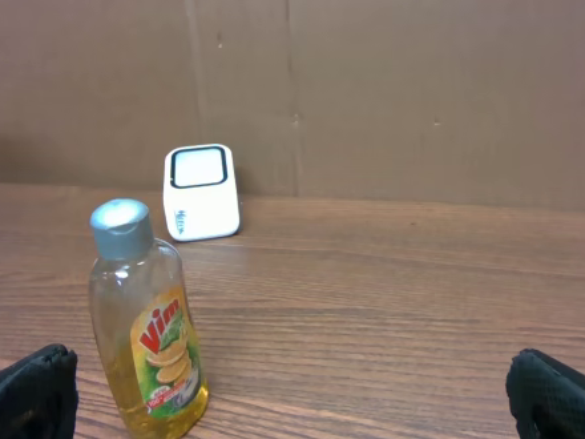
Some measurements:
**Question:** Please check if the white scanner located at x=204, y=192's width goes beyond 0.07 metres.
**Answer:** yes

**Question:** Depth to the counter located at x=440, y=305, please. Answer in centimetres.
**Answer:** 40.6

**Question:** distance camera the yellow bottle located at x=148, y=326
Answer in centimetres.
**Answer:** 25.0

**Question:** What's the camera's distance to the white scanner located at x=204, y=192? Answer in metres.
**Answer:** 0.528

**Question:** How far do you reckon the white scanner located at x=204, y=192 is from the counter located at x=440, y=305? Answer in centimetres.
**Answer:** 30.1

